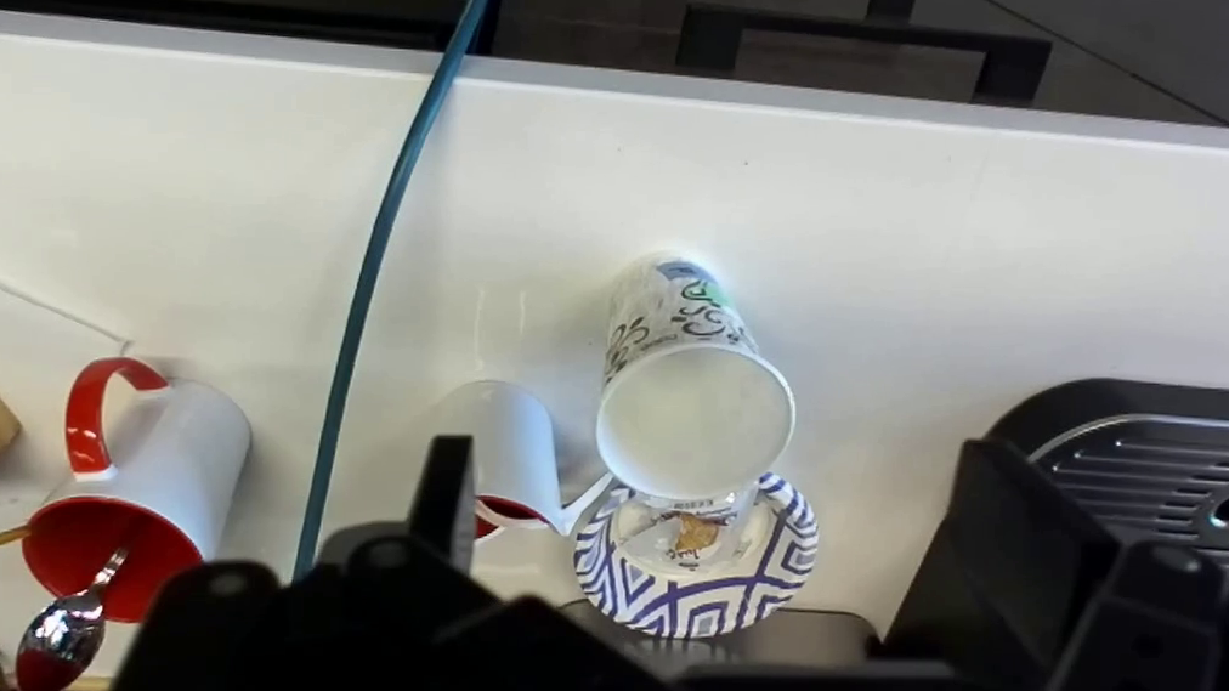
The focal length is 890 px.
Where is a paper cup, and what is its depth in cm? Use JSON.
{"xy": [687, 385], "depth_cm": 38.2}
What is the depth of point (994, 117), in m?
0.437
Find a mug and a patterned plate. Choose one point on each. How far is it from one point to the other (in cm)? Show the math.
Mug: pixel (177, 460), depth ≈ 46.1 cm
Patterned plate: pixel (684, 609), depth ≈ 57.7 cm
Offset in the image plane ≈ 30.0 cm
Depth offset = 57.7 − 46.1 = 11.6 cm
Straight-line distance = √(offset in the image plane² + depth offset²) = √(30.0² + 11.6²) = 32.2 cm
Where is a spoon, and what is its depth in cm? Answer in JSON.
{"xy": [63, 630], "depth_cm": 44.0}
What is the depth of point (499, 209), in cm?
45.4
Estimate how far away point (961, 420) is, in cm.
52.6
